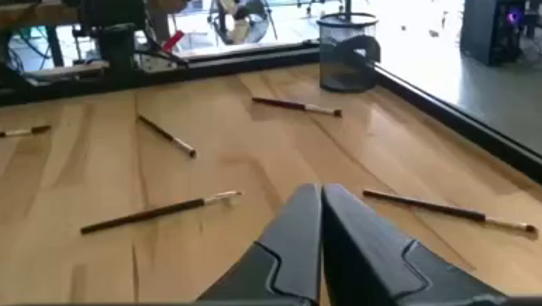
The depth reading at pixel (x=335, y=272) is 8.9 cm.
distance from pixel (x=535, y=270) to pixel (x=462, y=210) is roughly 7.2 cm
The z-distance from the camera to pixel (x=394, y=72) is 66.4 cm.
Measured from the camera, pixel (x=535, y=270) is 32.2 cm away.
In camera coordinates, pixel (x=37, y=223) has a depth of 40.3 cm.
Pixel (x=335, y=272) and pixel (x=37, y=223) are 38.2 cm apart.
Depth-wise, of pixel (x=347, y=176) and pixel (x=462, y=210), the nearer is pixel (x=462, y=210).
